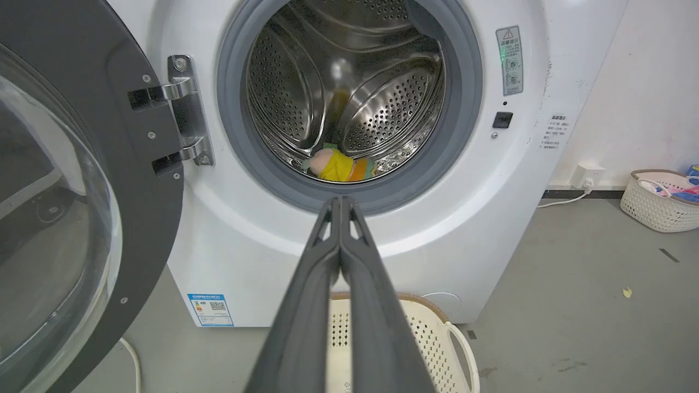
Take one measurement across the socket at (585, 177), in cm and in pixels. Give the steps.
True span ≈ 10.3 cm
Opposite edges: (581, 188), (592, 163)
Span in pixels = √((592 − 581)² + (188 − 163)²) = 27 px
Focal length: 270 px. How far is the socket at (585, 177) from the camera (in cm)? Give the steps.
Depth = focal length × true span / span in pixels = 270 × 10.3 / 27 = 103.0 cm
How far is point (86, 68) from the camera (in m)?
0.219
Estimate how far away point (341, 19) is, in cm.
61.9
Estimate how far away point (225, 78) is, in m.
0.323
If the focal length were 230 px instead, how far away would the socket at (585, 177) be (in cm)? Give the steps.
Depth = focal length × true span / span in pixels = 230 × 10.3 / 27 = 87.7 cm
